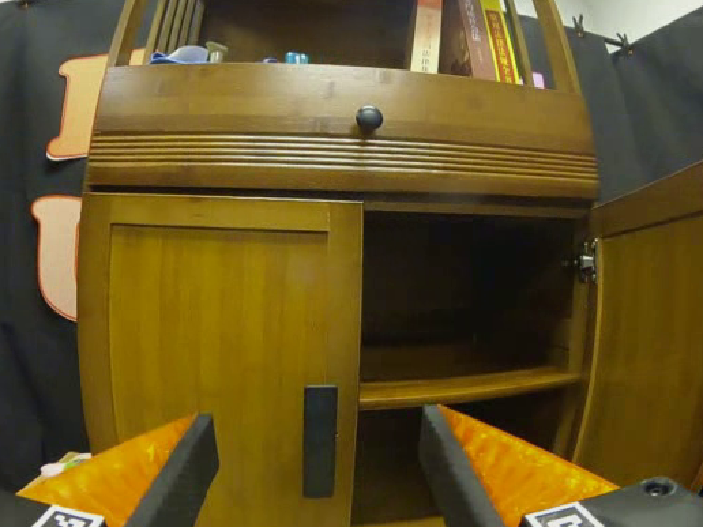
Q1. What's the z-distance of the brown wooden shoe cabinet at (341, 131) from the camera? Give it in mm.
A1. 416mm

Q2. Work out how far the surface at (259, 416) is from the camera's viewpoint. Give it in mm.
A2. 401mm

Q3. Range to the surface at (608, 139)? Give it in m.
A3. 1.040m

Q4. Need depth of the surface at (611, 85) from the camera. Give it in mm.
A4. 1036mm

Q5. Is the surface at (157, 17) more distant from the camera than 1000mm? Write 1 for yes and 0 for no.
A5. 0

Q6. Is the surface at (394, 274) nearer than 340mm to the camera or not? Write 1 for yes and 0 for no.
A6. 0

